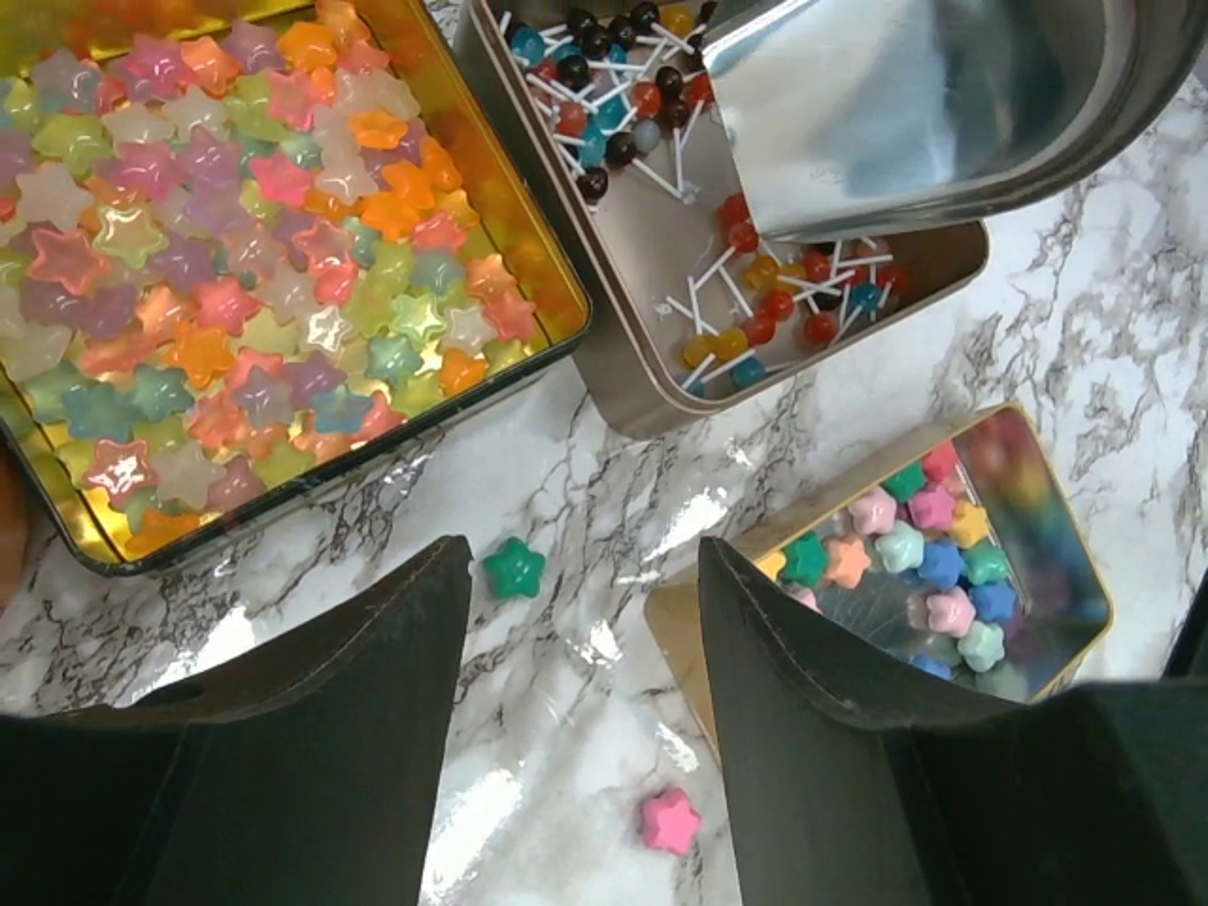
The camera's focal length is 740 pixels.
With col = int(2 * x / width), which index would the gold tin at pixel 1008,472 get, column 0 or column 1? Answer in JSON.
=> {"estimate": "column 1"}
If you cropped rows off the top of the photo one at a time, which of the pink star at pixel 669,816 or the green star at pixel 514,567 would disappear first? Answer in JSON.
=> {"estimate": "the green star"}
